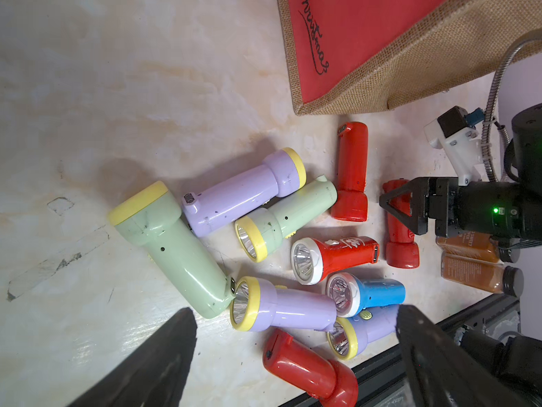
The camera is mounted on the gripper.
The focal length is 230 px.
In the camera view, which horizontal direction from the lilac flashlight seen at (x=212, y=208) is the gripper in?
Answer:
right
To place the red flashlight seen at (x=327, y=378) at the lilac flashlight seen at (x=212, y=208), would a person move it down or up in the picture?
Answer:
up
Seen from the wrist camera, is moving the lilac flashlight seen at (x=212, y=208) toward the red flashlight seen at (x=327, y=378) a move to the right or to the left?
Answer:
right
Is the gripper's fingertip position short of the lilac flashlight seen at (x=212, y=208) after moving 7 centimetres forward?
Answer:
yes
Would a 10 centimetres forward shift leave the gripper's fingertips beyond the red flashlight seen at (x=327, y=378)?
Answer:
yes
